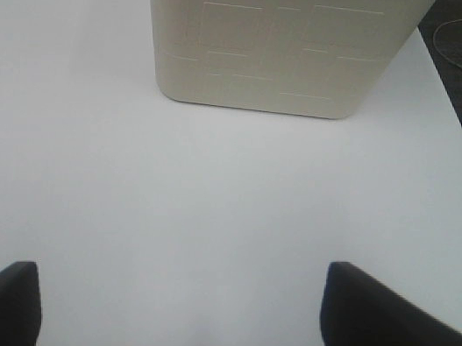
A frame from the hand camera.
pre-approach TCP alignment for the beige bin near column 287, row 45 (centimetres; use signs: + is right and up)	(+9.7, +4.4)
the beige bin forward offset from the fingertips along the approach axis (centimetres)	29.4
